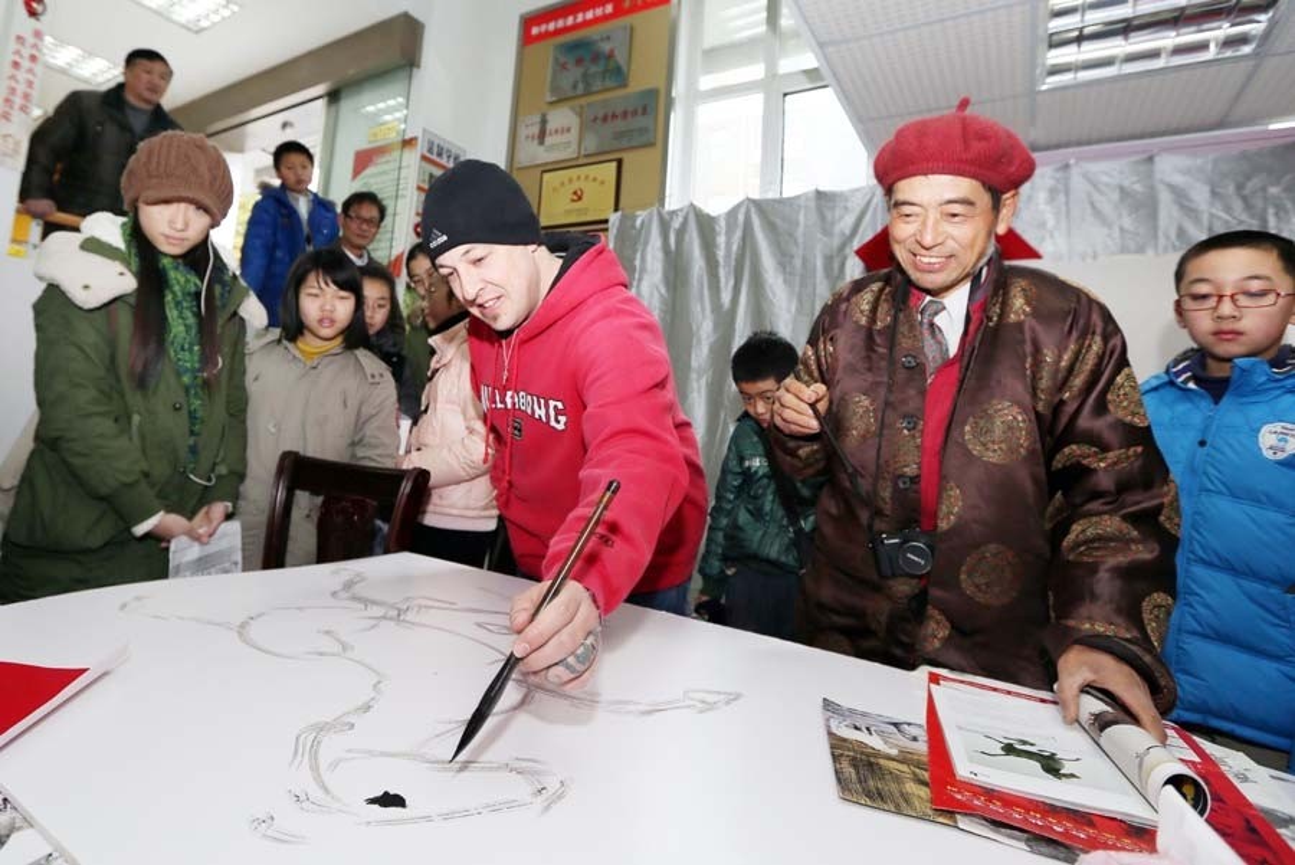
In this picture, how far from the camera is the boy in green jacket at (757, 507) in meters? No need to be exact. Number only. 2.27
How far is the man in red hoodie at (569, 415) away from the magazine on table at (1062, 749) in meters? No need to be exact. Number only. 0.71
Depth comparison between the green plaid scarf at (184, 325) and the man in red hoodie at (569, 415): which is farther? green plaid scarf
